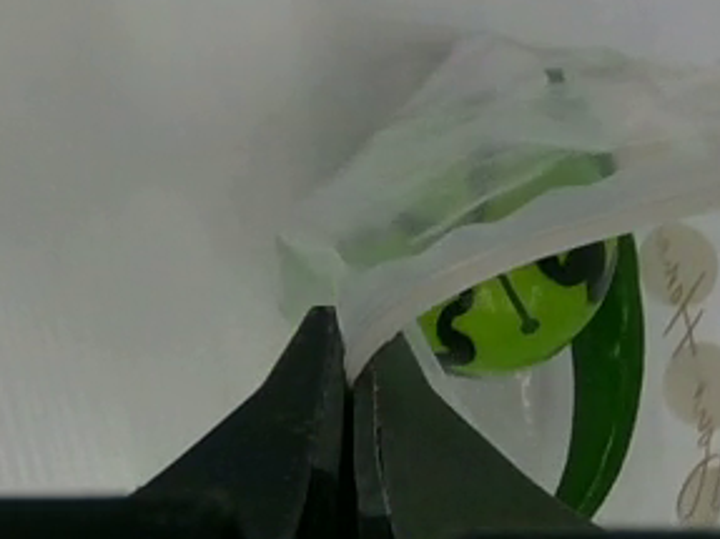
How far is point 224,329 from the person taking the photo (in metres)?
0.34

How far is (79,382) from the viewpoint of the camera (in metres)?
0.32

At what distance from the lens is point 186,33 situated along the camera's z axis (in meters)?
0.34

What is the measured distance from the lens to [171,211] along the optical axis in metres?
0.33

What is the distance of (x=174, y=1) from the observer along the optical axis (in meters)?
0.33

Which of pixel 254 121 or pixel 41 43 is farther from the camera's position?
pixel 254 121

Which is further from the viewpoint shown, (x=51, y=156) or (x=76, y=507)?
(x=51, y=156)

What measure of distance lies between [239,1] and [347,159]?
68mm

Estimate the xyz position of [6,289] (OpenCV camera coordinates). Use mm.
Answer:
(-114, 6, 315)

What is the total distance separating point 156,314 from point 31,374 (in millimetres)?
44

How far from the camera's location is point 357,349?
0.405 ft

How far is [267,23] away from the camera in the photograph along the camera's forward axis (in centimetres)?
34.5

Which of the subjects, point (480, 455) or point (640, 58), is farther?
point (640, 58)

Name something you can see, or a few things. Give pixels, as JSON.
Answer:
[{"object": "lime-green ball", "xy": [525, 314]}, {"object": "bag", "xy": [663, 136]}]

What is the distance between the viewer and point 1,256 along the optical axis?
314 millimetres

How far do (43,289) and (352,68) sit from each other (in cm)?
13.4

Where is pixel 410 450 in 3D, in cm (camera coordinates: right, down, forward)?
(0.5, 1.6, 9.1)
